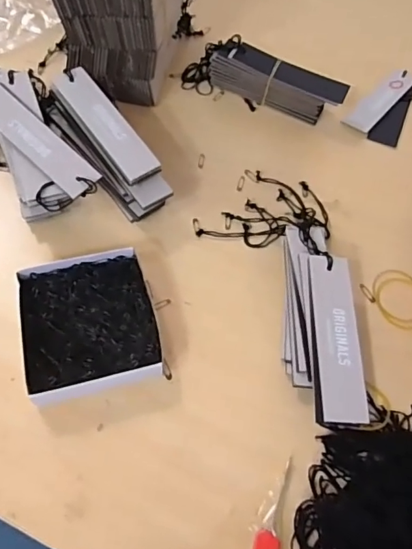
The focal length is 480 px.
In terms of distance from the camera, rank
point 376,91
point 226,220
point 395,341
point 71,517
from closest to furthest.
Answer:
point 71,517
point 395,341
point 226,220
point 376,91

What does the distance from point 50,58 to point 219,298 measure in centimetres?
35.1

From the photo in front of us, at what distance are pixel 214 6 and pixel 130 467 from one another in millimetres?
563

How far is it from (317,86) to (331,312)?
0.844 ft

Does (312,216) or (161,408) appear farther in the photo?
(312,216)

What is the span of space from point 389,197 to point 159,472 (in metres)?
0.33

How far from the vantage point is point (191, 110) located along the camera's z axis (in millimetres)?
516

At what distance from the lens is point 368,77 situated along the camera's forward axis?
1.830 feet

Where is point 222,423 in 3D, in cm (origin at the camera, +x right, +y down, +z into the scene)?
(1.1, 10.8, 36.0)

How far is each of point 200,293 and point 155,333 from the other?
65mm

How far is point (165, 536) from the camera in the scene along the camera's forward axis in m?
0.32

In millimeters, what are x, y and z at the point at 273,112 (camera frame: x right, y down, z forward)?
(75, -180, 519)

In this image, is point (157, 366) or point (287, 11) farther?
point (287, 11)

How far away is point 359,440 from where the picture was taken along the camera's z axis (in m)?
0.36

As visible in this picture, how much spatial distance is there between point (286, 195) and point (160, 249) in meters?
0.14

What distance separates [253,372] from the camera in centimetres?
38.1

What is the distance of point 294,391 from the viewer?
37.5 centimetres

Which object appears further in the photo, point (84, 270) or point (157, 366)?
point (84, 270)

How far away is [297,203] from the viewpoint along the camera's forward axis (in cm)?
45.9

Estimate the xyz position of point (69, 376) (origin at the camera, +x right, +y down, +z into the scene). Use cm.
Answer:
(-9.9, 7.3, 35.0)

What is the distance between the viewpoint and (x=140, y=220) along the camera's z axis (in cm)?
43.8

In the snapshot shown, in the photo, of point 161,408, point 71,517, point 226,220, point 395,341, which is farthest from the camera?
point 226,220

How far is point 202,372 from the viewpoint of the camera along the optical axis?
378 millimetres
